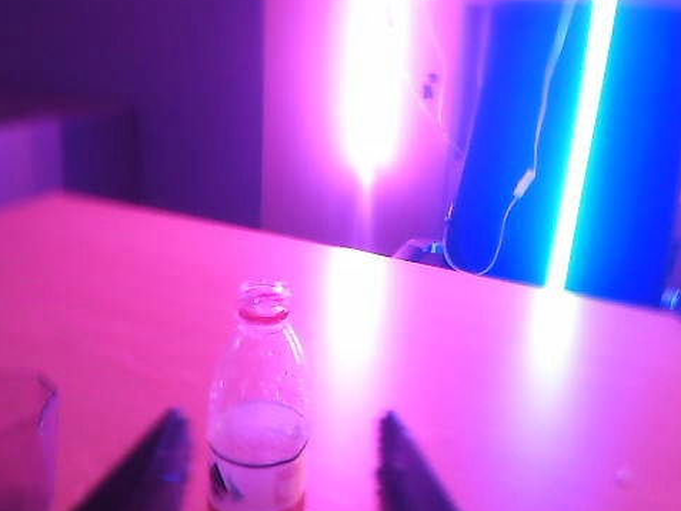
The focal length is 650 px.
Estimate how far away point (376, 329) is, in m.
0.811
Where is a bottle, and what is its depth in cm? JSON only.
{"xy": [259, 397], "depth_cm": 38.2}
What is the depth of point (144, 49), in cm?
202.3
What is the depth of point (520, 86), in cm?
133.8
